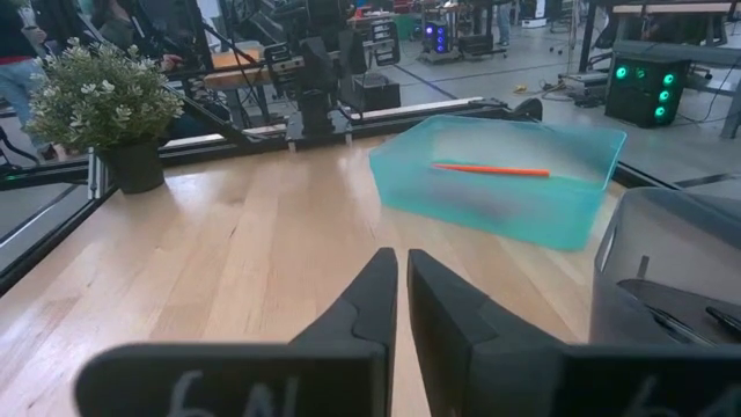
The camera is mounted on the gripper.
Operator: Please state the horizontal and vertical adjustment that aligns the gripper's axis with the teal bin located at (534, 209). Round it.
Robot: 15 centimetres right / 7 centimetres down
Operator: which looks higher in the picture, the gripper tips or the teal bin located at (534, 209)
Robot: the teal bin located at (534, 209)
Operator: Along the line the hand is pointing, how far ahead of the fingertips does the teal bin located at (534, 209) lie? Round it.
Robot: 24 centimetres
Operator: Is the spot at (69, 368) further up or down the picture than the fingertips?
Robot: down
